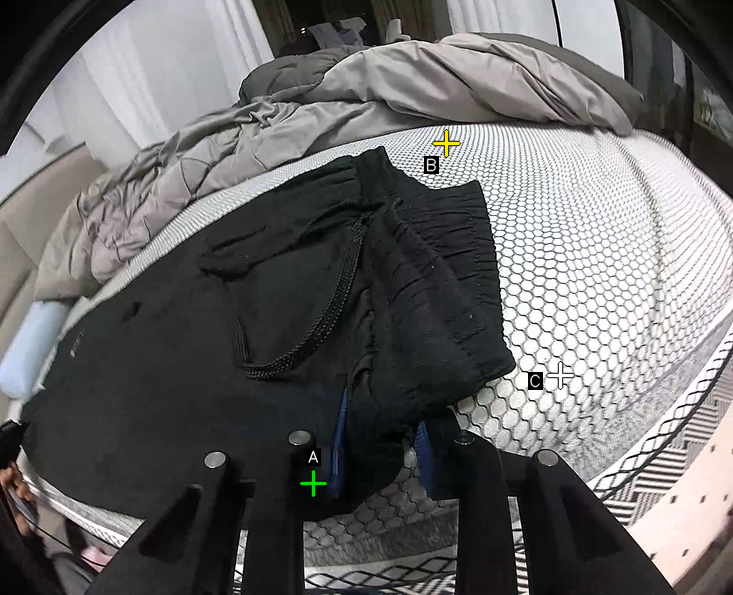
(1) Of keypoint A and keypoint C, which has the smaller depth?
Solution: Between keypoint A and keypoint C, the one that comes first in depth is keypoint A.
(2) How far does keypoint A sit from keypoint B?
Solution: Measured point to point, keypoint B and keypoint A are 45.0 cm apart.
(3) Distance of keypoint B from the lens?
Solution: Along the camera's viewing axis, keypoint B is 36.6 cm out.
